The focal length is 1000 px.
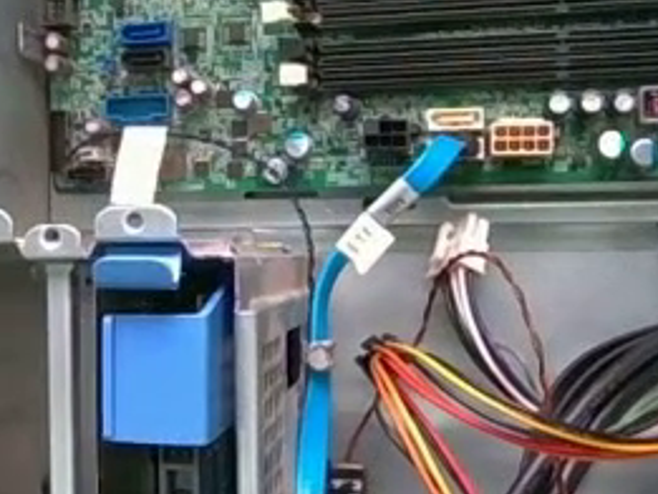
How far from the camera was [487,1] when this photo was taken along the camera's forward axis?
0.321 m

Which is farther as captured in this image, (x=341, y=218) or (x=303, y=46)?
(x=341, y=218)

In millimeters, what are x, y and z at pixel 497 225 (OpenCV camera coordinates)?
(54, -7, 336)

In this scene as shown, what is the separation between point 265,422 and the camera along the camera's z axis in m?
0.215

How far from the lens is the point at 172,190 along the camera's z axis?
0.341 meters

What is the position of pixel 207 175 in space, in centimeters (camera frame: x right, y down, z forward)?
(-4.1, -2.4, 33.7)

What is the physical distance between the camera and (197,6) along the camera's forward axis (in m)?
0.338

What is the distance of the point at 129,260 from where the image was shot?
0.625ft

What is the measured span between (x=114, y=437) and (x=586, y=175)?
0.612 ft

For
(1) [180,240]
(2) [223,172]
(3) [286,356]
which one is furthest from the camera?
(2) [223,172]

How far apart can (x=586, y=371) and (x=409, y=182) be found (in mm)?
75

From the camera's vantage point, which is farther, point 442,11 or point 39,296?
point 39,296

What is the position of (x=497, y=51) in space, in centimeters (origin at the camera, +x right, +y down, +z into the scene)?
(5.2, -6.1, 32.3)

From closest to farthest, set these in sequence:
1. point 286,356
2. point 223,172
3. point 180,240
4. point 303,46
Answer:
point 180,240
point 286,356
point 303,46
point 223,172

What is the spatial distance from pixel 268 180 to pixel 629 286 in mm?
120

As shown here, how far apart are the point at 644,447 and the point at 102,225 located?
156 millimetres

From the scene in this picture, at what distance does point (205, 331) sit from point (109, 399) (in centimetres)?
2.4

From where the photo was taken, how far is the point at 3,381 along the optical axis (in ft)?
1.030

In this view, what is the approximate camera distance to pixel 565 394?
0.293 meters

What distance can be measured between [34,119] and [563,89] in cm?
17.5

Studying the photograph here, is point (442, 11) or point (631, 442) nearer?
point (631, 442)

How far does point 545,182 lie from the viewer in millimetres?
326

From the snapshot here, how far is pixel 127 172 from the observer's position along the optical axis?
28.0 cm
